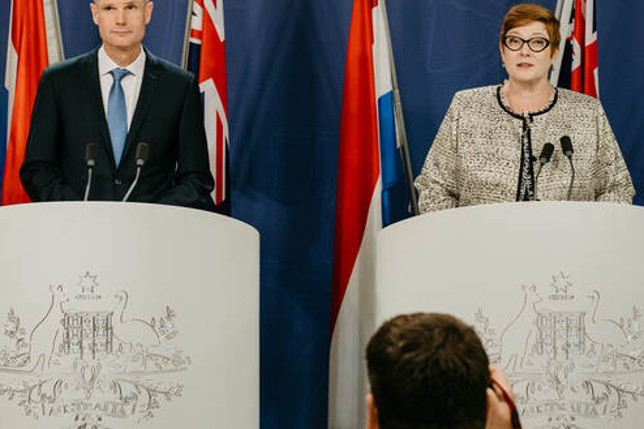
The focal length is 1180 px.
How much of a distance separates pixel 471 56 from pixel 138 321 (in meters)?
2.55

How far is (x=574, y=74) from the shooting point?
4.70 meters

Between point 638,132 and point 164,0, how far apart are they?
214 cm

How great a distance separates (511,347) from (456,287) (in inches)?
9.2

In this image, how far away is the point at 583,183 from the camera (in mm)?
3752

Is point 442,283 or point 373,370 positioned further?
point 442,283

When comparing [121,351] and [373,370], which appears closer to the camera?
[373,370]

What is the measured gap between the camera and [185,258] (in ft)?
10.5

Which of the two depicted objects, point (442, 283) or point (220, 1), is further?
point (220, 1)

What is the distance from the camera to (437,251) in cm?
331

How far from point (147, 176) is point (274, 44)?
156 cm

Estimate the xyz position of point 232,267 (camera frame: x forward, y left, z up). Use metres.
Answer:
(3.32, 0.25, -0.15)

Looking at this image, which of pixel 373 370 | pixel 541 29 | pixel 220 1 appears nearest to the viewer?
pixel 373 370

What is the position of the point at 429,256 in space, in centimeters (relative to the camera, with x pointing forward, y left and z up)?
(333, -30, -12)

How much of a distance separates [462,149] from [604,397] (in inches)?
41.4

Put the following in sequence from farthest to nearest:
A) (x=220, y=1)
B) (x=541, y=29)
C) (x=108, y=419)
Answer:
(x=220, y=1) > (x=541, y=29) > (x=108, y=419)

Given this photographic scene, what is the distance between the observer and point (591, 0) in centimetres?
472

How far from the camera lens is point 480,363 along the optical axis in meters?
1.63

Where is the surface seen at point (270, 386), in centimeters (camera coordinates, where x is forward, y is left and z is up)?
(505, 22, -74)

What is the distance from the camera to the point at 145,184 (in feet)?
12.4

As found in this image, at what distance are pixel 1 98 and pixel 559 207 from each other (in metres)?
2.79

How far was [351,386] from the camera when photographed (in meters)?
4.45

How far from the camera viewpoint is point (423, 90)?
16.9 feet
